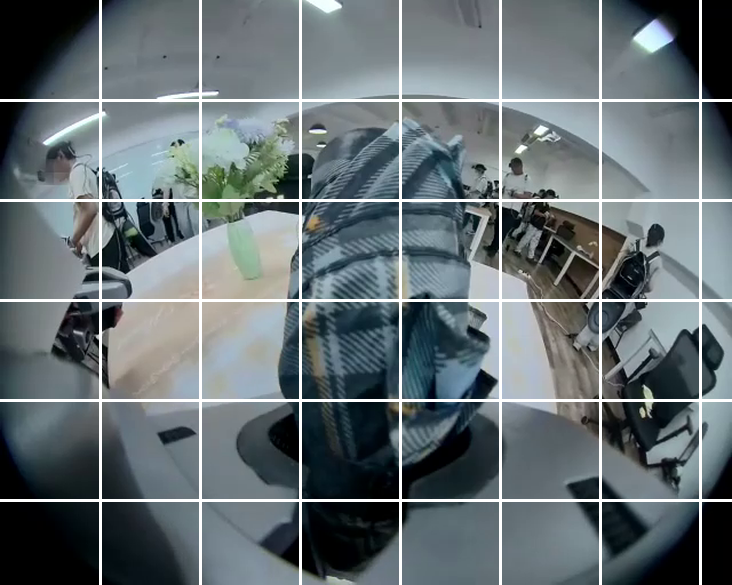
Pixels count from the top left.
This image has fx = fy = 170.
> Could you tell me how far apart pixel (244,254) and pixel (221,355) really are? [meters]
0.201 m.
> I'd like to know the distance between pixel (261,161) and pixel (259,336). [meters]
0.272 m.
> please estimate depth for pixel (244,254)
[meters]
0.297 m.
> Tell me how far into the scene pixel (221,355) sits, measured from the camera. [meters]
0.194 m.
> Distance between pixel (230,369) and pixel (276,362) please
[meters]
0.066 m.
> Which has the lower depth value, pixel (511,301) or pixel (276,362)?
Pixel (276,362).
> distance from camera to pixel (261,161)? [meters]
0.206 m.
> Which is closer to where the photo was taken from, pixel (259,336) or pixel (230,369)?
Pixel (230,369).
